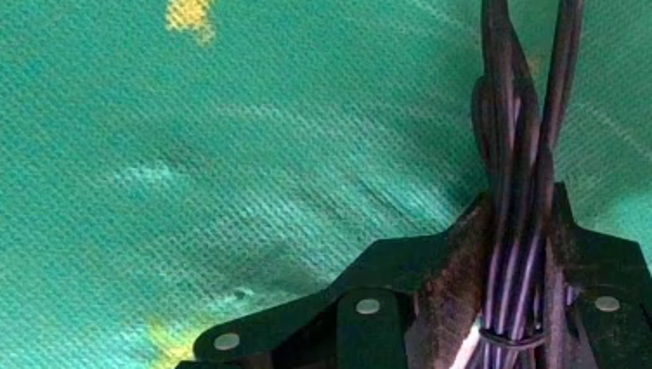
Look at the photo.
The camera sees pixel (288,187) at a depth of six inches.
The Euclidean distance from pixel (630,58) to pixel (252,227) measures four inches.
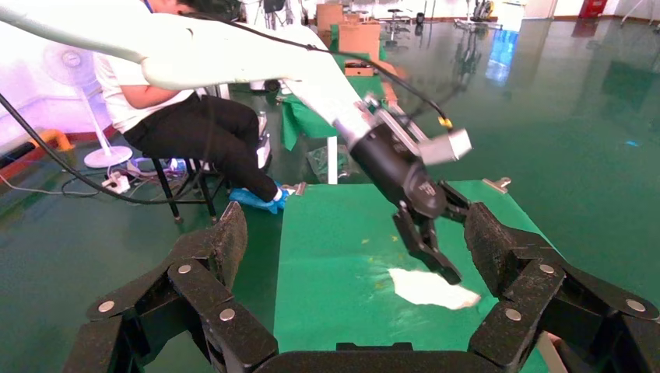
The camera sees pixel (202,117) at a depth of forty-four inches.
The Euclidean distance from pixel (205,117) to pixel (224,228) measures forty-three inches.
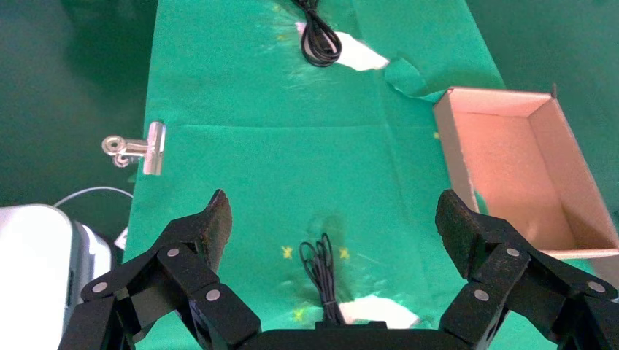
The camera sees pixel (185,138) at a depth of seventeen inches.
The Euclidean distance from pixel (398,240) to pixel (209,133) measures eleven inches.
